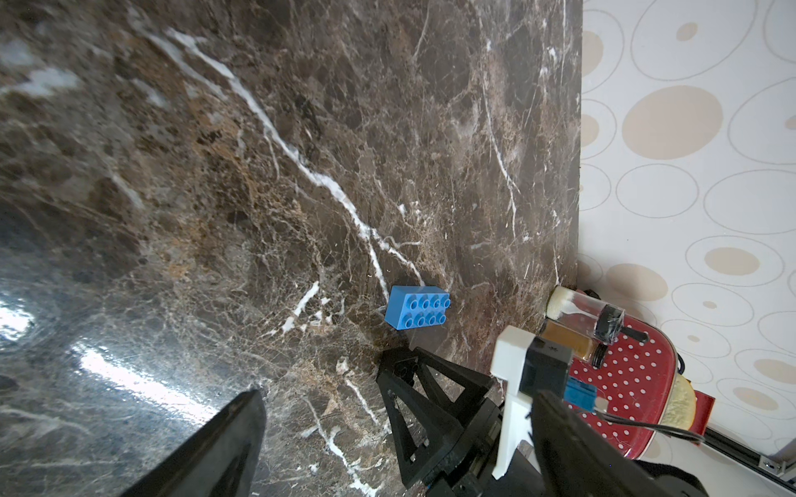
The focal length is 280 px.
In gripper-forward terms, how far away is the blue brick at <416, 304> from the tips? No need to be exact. 14 cm.
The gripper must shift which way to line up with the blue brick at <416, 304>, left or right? Right.
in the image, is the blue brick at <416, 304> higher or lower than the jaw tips Higher.
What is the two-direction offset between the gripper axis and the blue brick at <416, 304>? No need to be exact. Right 2 cm, then down 7 cm.
